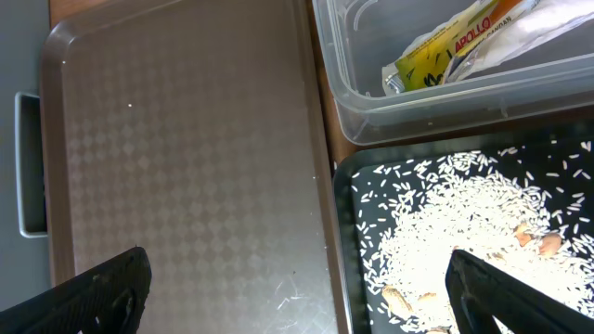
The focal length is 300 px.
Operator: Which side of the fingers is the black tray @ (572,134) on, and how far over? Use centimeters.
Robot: About 19.4 centimeters right, I think.
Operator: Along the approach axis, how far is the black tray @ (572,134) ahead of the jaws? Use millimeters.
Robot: About 129 millimeters, forward only.
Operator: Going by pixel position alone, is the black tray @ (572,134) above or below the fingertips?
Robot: In the picture, the black tray @ (572,134) is above the fingertips.
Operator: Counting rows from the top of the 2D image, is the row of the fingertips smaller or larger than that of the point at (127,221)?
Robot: The row number is larger for the fingertips.
